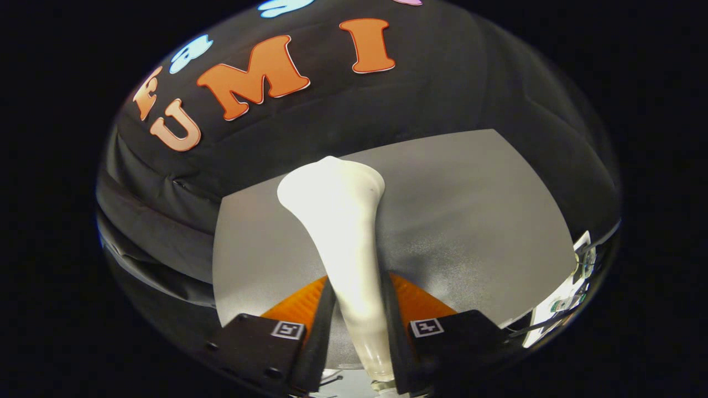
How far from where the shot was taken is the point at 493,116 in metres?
0.784

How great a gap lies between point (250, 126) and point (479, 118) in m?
1.302

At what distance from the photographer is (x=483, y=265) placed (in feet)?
0.483

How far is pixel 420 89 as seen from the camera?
2.069ft

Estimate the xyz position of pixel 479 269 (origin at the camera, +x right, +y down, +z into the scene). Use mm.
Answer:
(131, 83, 146)

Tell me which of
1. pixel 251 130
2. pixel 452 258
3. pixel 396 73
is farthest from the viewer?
pixel 251 130

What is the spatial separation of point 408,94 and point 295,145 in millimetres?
640

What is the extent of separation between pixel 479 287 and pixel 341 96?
32.69 inches

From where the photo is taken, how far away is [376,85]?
1.965ft

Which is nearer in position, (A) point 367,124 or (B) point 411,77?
(B) point 411,77

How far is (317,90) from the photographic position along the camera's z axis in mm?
583

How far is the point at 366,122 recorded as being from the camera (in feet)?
2.610

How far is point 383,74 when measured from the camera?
54.7cm

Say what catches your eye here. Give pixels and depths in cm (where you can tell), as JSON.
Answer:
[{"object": "white garment steamer", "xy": [343, 232]}, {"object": "black cloth wall", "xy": [442, 83], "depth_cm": 59.2}]

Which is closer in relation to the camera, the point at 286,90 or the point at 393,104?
the point at 286,90

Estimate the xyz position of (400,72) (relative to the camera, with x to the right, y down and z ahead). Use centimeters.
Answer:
(17.8, -64.0, 53.8)

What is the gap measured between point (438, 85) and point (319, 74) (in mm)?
554

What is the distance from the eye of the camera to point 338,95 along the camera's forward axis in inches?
24.72
